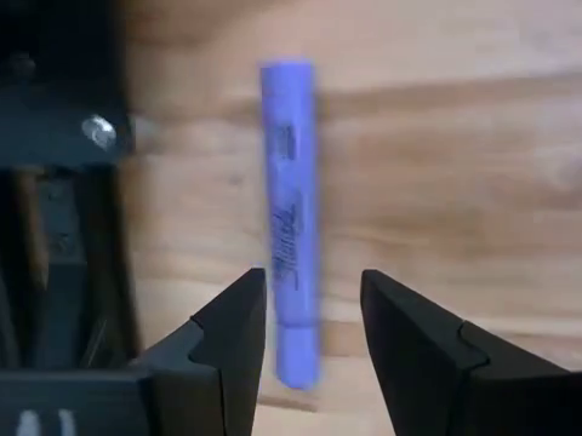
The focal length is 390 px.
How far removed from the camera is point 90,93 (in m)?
0.14

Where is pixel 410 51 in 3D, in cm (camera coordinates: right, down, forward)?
(3.8, -5.3, 12.6)

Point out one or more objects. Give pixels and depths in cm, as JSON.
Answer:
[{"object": "purple marker", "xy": [291, 242], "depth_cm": 13.7}]

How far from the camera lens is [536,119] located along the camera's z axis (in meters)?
0.12

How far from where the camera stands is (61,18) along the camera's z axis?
0.13 meters

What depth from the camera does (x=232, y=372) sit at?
0.06 m

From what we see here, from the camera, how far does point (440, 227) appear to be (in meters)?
0.14

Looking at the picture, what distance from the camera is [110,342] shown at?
0.16 metres

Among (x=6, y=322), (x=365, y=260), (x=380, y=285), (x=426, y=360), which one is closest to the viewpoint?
(x=426, y=360)

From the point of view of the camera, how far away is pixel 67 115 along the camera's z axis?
0.14 meters

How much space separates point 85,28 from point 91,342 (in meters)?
0.12

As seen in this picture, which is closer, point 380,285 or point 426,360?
point 426,360

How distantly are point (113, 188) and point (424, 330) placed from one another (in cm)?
13.8

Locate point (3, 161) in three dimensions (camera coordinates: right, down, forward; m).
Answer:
(-0.110, -0.021, 0.146)

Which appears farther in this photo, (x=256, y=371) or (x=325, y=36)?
(x=325, y=36)

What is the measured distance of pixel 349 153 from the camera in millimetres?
139

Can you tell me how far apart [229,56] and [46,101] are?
66 millimetres
